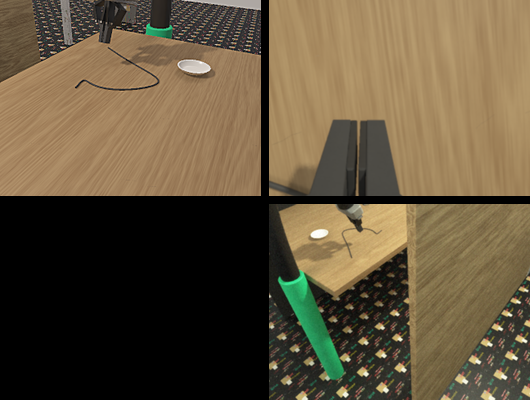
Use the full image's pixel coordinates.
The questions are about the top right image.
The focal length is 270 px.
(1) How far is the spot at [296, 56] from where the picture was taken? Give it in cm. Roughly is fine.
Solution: 15 cm
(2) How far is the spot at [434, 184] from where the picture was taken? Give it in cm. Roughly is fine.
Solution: 17 cm
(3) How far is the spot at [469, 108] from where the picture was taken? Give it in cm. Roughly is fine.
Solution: 17 cm
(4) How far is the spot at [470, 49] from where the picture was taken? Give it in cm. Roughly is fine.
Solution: 16 cm
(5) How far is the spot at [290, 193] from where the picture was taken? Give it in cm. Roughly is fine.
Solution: 16 cm
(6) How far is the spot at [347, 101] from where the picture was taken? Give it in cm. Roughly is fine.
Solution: 16 cm
